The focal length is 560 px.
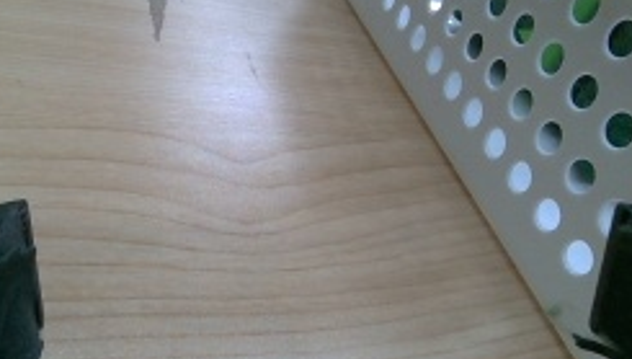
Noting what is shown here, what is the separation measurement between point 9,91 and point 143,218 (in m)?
0.064

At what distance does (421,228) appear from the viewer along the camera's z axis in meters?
0.181

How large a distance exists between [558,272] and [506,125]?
0.048 metres

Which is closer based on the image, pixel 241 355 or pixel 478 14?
pixel 241 355

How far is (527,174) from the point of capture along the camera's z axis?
0.574 ft

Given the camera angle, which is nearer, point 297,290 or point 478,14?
point 297,290

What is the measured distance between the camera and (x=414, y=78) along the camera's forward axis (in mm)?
228

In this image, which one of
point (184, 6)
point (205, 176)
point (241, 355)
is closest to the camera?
point (241, 355)

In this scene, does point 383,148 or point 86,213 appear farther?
point 383,148

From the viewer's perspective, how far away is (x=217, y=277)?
0.144 m

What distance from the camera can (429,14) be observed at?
220 millimetres

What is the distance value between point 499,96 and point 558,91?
0.079 feet

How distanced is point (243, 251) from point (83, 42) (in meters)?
0.104

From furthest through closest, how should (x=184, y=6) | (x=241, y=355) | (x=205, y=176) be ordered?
(x=184, y=6)
(x=205, y=176)
(x=241, y=355)

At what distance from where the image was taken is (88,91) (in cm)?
17.9

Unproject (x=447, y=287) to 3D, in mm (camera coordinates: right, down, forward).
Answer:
(38, 32, 166)

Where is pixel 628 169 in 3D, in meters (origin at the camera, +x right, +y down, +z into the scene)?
(0.074, -0.002, 0.143)

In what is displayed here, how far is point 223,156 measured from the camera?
6.98 inches

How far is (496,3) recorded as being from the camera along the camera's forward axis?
0.187 meters

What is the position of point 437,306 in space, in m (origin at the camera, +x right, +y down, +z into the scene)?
(0.034, 0.036, 0.160)

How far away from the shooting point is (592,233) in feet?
0.505

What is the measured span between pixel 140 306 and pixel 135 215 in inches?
1.14

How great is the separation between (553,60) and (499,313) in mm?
73
